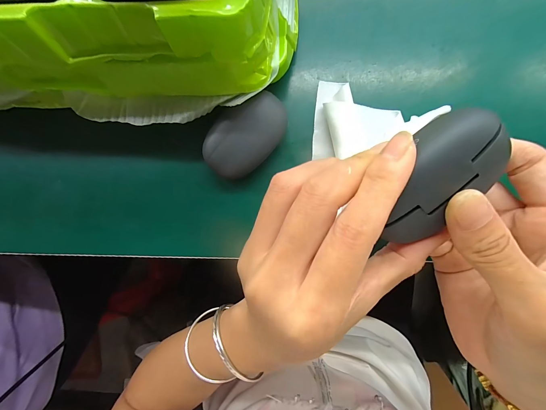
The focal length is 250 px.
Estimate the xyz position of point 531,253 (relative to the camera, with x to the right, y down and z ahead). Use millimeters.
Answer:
(129, 24, 127)

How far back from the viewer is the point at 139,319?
78.2 centimetres

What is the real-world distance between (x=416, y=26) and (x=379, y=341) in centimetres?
33.0

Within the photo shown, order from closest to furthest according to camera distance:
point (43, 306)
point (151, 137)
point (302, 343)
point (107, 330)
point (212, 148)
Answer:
1. point (302, 343)
2. point (212, 148)
3. point (151, 137)
4. point (43, 306)
5. point (107, 330)

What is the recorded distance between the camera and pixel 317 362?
0.939 ft

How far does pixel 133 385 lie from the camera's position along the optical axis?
10.02 inches

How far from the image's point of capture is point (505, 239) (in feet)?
0.35

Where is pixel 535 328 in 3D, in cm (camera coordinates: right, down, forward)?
(10.2, 4.8, 9.8)

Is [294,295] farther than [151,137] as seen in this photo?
No

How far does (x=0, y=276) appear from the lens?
1.258 feet

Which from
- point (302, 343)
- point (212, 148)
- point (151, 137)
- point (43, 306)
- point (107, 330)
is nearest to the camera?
point (302, 343)

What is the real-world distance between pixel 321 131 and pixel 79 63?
158 millimetres

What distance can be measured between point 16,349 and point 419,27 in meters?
0.63

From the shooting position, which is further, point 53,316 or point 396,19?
point 53,316

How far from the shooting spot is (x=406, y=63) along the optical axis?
0.624 ft

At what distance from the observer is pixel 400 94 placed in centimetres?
19.1

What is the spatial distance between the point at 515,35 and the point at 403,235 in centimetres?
17.7

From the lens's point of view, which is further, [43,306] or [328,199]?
[43,306]

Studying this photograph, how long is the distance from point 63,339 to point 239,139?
1.617 ft

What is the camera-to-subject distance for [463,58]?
0.614ft

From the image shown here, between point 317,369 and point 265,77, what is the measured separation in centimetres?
29.7

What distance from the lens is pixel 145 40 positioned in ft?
0.43

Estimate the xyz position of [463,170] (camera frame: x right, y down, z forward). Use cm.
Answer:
(8.0, -1.5, 10.6)
